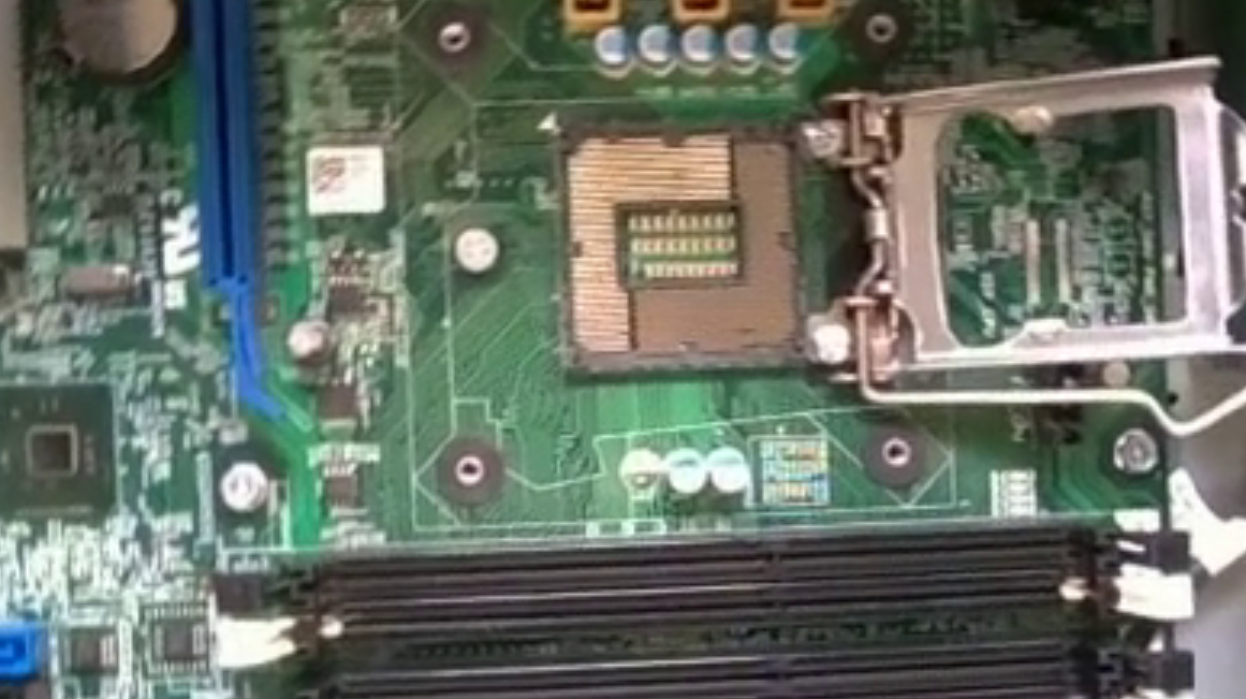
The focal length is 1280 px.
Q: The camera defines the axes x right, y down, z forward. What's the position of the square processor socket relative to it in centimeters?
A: (1.1, -3.0, 22.2)
